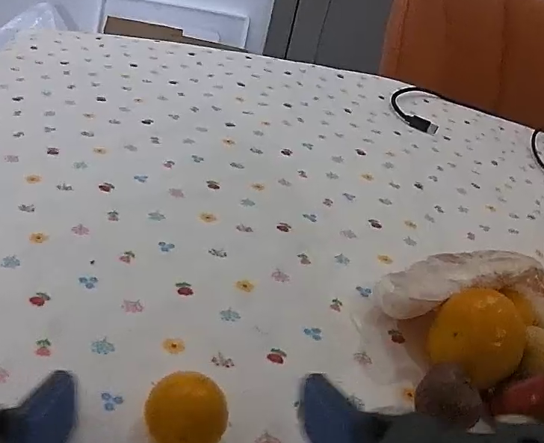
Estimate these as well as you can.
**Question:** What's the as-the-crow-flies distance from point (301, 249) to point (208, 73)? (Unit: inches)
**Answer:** Around 9.5 inches.

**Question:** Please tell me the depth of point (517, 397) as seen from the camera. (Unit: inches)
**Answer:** Around 7.1 inches.

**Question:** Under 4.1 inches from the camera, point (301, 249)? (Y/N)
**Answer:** N.

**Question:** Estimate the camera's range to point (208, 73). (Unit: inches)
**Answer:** Around 17.5 inches.

